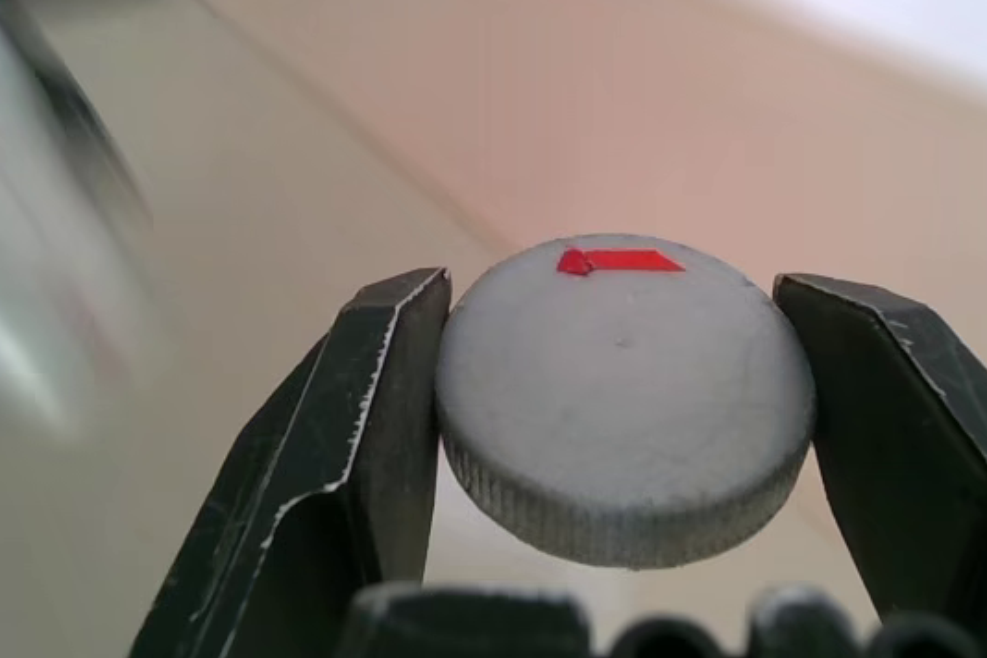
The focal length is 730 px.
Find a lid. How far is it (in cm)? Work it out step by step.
Location: (623, 392)
Opposite edges: (438, 402), (814, 402)
Size in the image = 814 - 438 = 376 px
Actual size ≈ 4.3 cm
Depth = focal length * actual size / size in the image = 730 * 4.3 / 376 = 8.3 cm
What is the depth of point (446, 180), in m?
0.434
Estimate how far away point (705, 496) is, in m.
0.073
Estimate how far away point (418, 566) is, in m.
0.074
